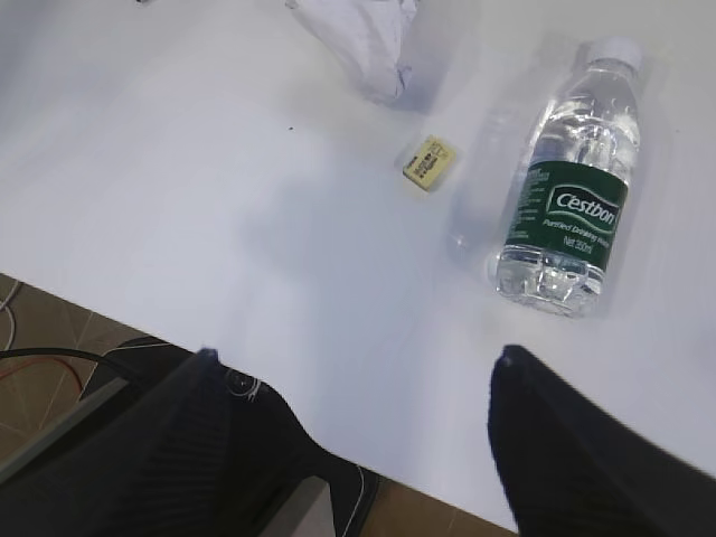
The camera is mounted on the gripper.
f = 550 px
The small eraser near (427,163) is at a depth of 37.2 cm.
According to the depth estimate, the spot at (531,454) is 9.6 cm from the camera.
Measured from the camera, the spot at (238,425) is 94.6 cm away.
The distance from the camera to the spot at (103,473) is 7.3 cm.
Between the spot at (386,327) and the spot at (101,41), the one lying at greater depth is the spot at (101,41).
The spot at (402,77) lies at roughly 35.2 cm from the camera.
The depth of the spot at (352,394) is 36.1 cm.
